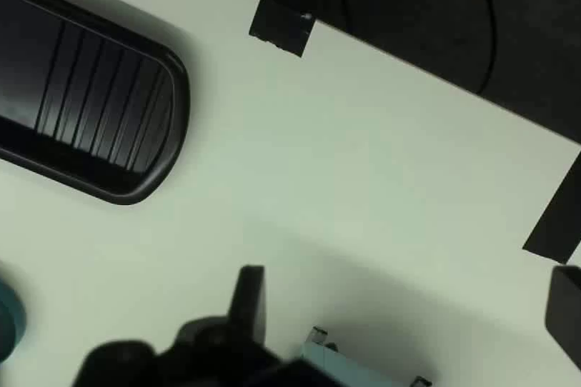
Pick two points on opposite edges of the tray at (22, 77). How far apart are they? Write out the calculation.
Physical size ≈ 15.1 cm
Opposite edges: (0, 157), (63, 1)
Size in the image = √((63 - 0)² + (157 - 1)²) = 168 px
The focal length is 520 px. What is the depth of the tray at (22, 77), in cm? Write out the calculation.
Depth = focal length × physical size / size in the image = 520 × 15.1 / 168 = 46.7 cm
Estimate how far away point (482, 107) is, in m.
0.471
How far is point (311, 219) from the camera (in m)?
0.517
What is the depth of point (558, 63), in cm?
121.0
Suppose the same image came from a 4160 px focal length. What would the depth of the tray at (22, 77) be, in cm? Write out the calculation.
Depth = focal length × physical size / size in the image = 4160 × 15.1 / 168 = 373.9 cm
